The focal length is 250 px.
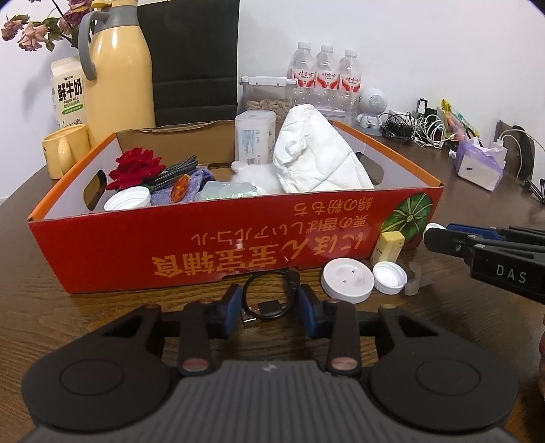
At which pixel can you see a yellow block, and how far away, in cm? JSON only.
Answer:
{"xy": [388, 247], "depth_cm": 18.6}

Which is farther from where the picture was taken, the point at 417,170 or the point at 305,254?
the point at 417,170

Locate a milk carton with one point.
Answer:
(68, 92)

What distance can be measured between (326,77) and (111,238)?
60.6cm

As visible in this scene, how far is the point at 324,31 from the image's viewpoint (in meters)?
0.50

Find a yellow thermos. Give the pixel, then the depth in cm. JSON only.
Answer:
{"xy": [117, 68], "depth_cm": 30.3}

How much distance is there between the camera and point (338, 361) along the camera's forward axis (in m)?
0.06

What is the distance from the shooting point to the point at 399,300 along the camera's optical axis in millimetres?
173

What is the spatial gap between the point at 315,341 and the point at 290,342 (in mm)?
16

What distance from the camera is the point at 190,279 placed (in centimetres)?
17.1

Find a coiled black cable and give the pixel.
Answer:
(269, 296)

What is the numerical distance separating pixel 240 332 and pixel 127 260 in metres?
0.09

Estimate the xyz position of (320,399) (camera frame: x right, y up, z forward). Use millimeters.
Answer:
(11, -38, 46)

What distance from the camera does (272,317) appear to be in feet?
0.51

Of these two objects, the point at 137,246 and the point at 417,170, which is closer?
the point at 137,246

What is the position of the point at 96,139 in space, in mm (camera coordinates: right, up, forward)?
(-313, 158, 359)

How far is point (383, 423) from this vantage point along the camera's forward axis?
0.04 m

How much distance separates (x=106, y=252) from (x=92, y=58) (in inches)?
14.85

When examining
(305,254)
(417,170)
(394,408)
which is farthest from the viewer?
(417,170)

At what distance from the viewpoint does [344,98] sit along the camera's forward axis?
0.57 m

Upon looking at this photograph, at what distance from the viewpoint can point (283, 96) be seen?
48.5 centimetres

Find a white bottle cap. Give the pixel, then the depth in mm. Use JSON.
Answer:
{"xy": [390, 277], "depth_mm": 183}

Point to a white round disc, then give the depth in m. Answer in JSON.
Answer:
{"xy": [347, 279], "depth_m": 0.179}
